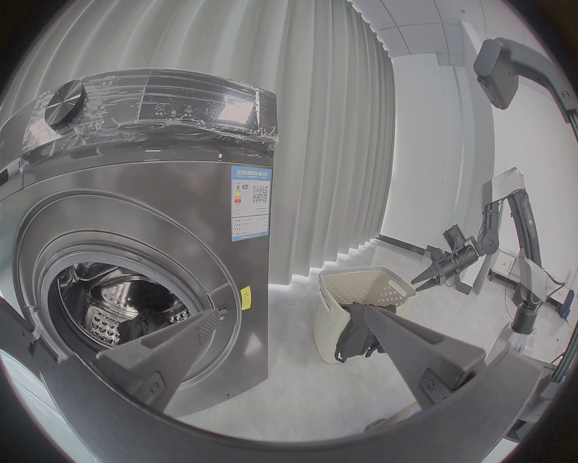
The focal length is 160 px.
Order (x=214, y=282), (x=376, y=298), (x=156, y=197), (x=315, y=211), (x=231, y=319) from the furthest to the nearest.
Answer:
(x=315, y=211)
(x=376, y=298)
(x=231, y=319)
(x=214, y=282)
(x=156, y=197)

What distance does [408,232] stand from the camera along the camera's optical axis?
6.118 feet

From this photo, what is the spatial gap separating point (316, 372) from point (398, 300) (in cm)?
47.0

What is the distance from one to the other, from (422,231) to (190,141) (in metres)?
2.494

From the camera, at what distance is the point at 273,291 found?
0.990m

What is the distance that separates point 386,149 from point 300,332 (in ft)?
6.748

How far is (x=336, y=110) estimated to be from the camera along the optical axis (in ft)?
2.848

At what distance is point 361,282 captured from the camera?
701mm

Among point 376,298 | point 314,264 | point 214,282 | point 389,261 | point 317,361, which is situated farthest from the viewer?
point 389,261

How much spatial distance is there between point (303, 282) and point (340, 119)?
1.189 metres

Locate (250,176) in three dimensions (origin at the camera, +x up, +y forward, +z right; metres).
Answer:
(0.079, 0.216, -0.056)

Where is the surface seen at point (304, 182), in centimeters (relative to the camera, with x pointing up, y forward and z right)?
(29.6, 92.8, 9.6)

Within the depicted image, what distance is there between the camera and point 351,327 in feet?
1.266

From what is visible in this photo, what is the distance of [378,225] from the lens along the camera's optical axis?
2.070 m

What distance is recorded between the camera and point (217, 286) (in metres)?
0.241

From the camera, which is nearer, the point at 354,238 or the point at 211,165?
the point at 211,165

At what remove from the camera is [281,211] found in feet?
2.863

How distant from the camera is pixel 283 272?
1.001 meters

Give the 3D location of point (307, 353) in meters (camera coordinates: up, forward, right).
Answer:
(-0.548, 0.584, 0.085)

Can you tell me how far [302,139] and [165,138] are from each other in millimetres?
762

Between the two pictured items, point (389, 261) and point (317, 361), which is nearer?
point (317, 361)

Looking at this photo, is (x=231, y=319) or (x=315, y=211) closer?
(x=231, y=319)

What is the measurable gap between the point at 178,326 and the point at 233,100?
24.3 cm
